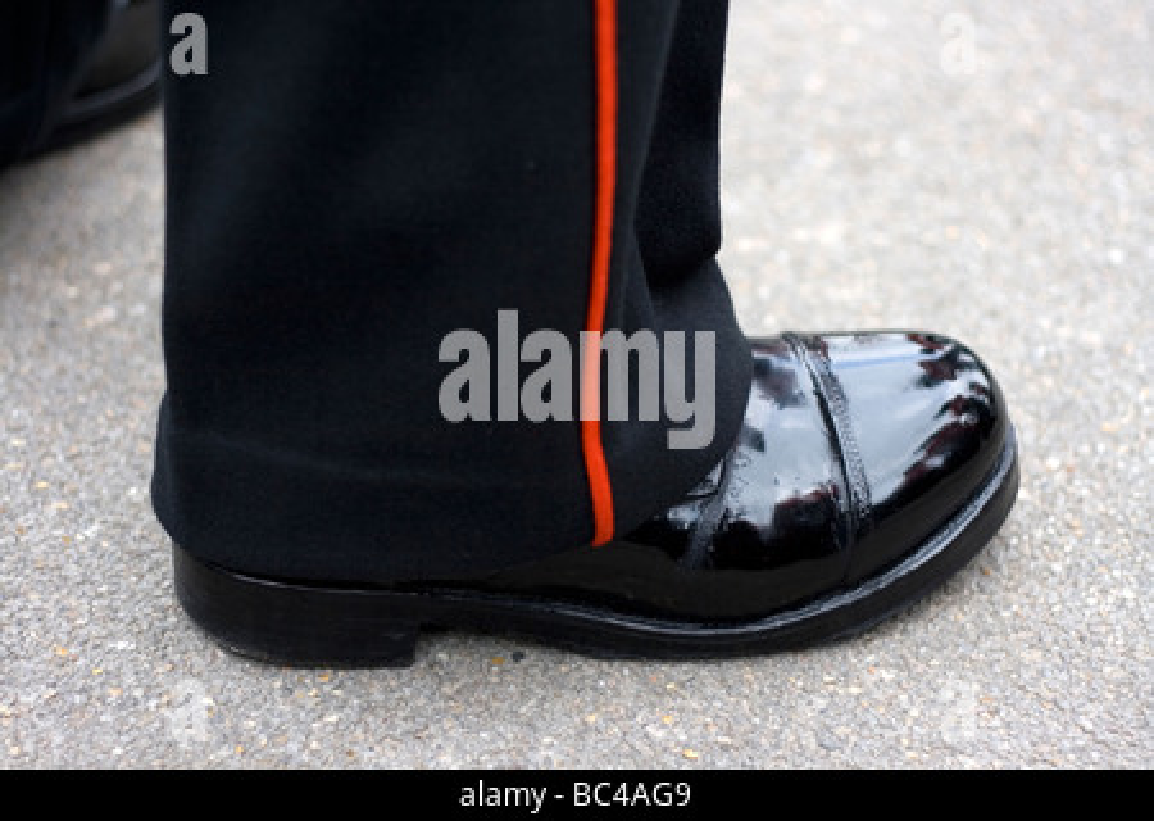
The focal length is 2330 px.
Operator: Can you tell if the shoe heel near column 293, row 619 is closer to the camera than the spot at column 1142, row 316?
Robot: yes
Operator: Compare the depth of the spot at column 1152, row 447 and the shoe toe cap near column 914, row 434; which is closer to the camera?
Robot: the shoe toe cap near column 914, row 434
Operator: Could you estimate how far the shoe sole near column 544, row 619 is from the camera? A rough figure will do. Say it as you would aloud.
Robot: thirty-two inches
Operator: What's the depth to the spot at column 993, row 329? A rough figure will do. Say it as you would aloud.
Robot: forty-two inches
Operator: Judge whether the spot at column 501, row 601 lies more than 10 inches away from the camera.
Robot: yes
